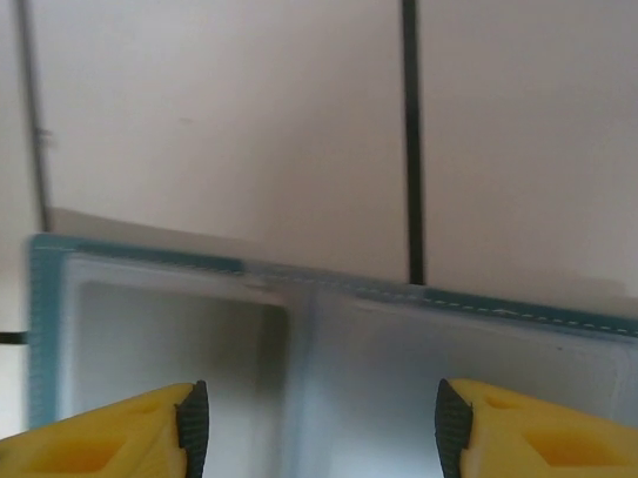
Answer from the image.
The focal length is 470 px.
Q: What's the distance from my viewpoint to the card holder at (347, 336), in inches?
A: Depth: 4.2 inches.
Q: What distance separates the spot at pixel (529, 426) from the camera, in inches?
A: It's about 2.8 inches away.
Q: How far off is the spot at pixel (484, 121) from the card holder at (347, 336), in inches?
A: It's about 2.2 inches.
